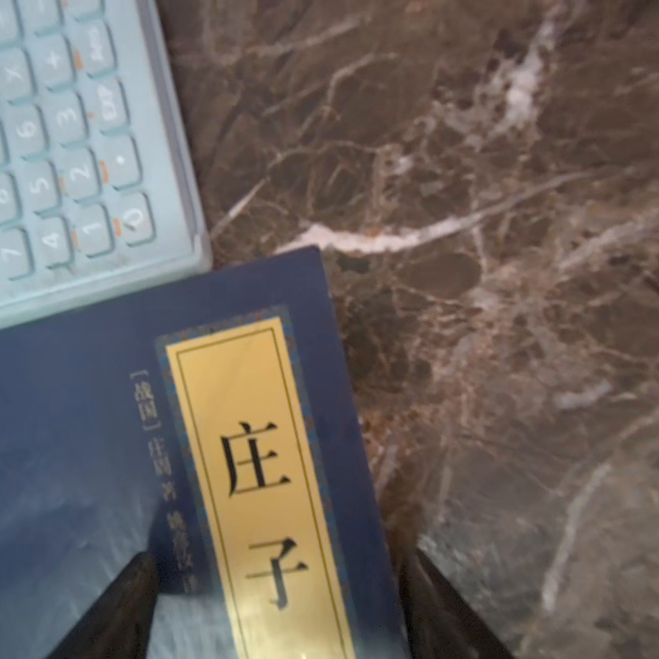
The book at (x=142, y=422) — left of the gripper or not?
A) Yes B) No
A) Yes
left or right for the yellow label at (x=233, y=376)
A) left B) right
A) left
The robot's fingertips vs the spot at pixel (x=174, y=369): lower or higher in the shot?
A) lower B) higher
A) lower
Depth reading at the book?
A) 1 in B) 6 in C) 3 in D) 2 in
C) 3 in
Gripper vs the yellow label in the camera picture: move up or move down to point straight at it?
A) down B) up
B) up
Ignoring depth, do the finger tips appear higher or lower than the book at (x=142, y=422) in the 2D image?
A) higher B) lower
B) lower
